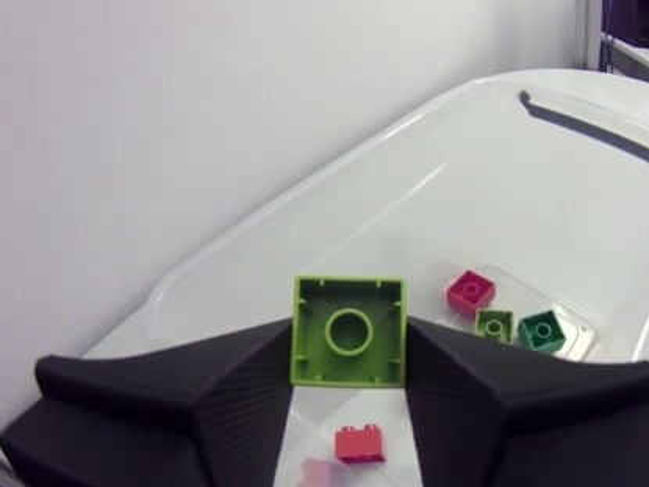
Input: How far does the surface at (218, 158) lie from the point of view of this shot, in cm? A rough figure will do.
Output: It's roughly 41 centimetres from the lens.
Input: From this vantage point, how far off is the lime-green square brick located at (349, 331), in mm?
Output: Looks like 94 millimetres.
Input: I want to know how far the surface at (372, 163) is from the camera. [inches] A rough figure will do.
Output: It's about 19 inches away.
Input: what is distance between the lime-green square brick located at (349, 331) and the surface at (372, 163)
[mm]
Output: The distance is about 427 millimetres.
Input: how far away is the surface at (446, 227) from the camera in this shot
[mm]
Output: Estimated at 373 millimetres.
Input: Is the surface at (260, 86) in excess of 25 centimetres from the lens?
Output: yes
